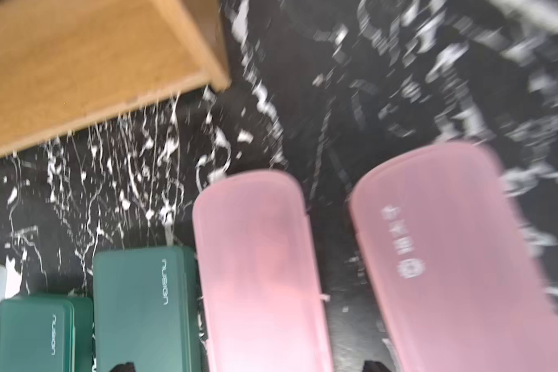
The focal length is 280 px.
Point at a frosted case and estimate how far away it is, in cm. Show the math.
Position in the image: (269, 354)
Endpoints: (208, 332), (324, 313)
Size in pixels = √((324 − 208)² + (332 − 313)²) = 118 px
Real size ≈ 8.3 cm
Depth = focal length × real size ÷ size in pixels = 280 × 8.3 ÷ 118 = 19.7 cm
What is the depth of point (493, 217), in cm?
16.1
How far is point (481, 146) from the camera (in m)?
0.16
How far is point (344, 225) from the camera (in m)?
0.18
